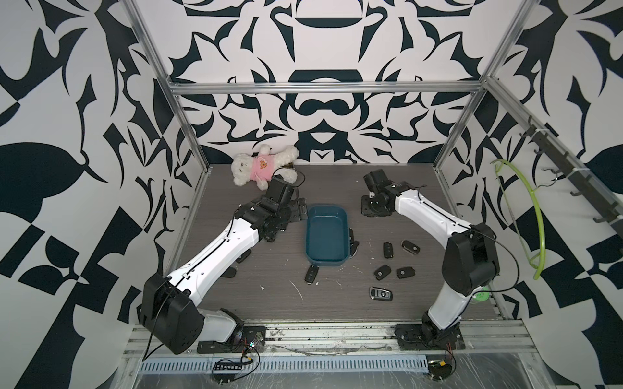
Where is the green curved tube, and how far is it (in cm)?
(506, 161), 84.0 cm
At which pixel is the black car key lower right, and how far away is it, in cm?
(401, 272), 87.4 cm
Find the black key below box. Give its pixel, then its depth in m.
(312, 270), 0.879 m
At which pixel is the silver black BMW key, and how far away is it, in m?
(375, 293), 0.830 m
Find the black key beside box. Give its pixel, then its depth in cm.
(354, 244), 95.0 cm
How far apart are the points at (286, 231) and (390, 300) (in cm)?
44.9
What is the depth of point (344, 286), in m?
0.860
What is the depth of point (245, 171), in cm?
108.8
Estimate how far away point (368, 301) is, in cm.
82.9
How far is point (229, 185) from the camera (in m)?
1.135
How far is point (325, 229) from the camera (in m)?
0.985
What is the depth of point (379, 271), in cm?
87.2
